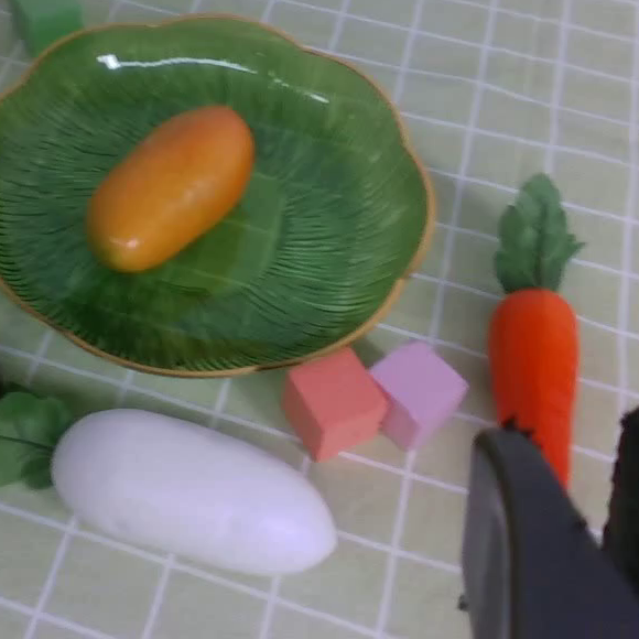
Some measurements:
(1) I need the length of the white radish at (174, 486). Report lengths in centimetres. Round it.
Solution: Around 13 cm long.
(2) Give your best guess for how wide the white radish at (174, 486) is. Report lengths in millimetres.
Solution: Probably around 54 mm.
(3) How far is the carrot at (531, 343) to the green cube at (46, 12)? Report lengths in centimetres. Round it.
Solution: Straight line: 35 cm.
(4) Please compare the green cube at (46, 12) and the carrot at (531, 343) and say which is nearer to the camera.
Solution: Going with the carrot.
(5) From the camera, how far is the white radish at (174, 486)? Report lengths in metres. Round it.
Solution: Its depth is about 0.43 m.
